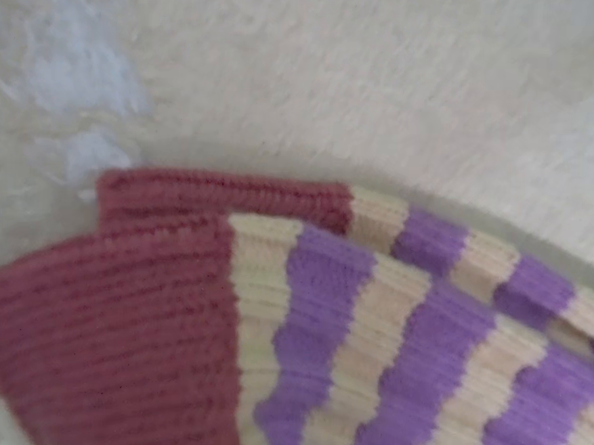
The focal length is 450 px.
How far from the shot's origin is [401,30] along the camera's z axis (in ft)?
0.254

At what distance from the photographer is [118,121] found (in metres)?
0.078

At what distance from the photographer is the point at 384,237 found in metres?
0.080

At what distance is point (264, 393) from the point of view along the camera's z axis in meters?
0.074

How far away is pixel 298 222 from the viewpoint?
0.075m

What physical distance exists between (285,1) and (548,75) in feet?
0.149

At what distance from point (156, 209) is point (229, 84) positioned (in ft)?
0.075

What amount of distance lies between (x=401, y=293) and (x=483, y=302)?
0.058 feet

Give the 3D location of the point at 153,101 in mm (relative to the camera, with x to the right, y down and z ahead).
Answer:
(-24, -18, 77)

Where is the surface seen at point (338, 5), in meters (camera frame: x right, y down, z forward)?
(0.006, -0.032, 0.076)

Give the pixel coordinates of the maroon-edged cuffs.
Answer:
(111, 381)

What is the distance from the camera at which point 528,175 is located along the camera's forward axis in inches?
3.25

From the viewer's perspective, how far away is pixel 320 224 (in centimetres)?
7.8

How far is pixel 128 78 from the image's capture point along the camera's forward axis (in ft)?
0.251

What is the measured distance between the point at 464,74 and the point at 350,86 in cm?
1.9
